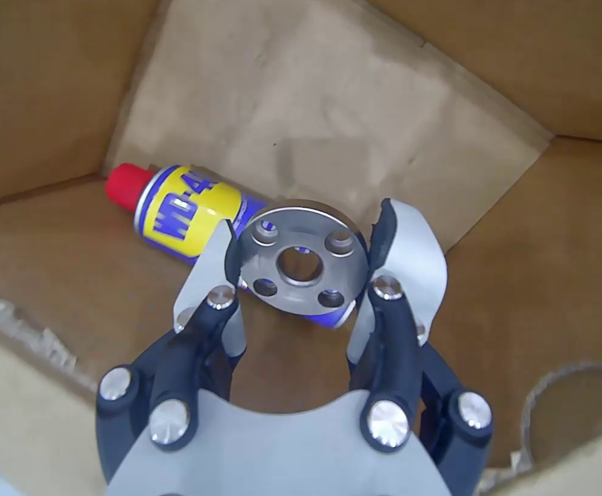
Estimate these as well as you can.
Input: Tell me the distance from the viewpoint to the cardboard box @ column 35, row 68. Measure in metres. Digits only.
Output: 0.136
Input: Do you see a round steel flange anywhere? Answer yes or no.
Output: Yes
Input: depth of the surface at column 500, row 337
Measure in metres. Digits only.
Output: 0.153
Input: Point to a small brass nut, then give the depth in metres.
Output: No small brass nut visible
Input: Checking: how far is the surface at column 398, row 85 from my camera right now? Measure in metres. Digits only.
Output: 0.190
